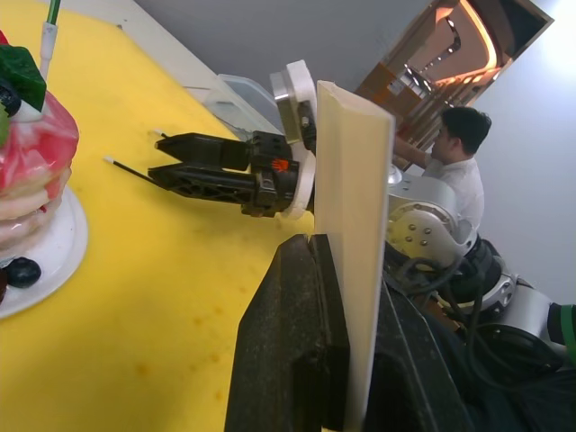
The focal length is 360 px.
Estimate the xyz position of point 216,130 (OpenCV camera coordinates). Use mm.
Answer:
(-89, -109, 436)

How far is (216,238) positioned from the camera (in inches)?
10.85

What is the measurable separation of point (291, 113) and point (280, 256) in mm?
167

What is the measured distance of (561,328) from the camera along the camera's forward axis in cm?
29.4

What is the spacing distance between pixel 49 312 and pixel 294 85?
17.9 centimetres

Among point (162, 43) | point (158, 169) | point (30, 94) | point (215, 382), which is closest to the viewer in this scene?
point (30, 94)

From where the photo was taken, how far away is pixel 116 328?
0.175 metres

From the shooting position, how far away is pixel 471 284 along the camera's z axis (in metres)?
0.300

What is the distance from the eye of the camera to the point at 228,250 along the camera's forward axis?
0.274m

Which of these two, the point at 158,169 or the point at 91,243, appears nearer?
the point at 91,243

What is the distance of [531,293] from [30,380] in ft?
1.200

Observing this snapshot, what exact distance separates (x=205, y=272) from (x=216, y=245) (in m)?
0.032

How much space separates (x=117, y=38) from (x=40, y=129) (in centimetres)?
38.6

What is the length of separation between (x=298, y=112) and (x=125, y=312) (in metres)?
0.153

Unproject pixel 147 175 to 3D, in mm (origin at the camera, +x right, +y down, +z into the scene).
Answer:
(-111, -34, 278)

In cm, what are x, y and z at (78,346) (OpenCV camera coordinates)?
(-9.4, 5.7, 15.8)

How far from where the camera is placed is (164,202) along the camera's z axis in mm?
268

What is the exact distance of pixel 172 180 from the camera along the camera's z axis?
25.0 cm

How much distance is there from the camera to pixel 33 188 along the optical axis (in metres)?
0.140

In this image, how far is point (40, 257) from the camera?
16.2 cm

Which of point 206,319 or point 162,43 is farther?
point 162,43

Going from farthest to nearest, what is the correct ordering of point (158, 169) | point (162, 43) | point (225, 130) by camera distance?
point (162, 43) → point (225, 130) → point (158, 169)

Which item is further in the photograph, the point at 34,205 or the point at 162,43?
the point at 162,43
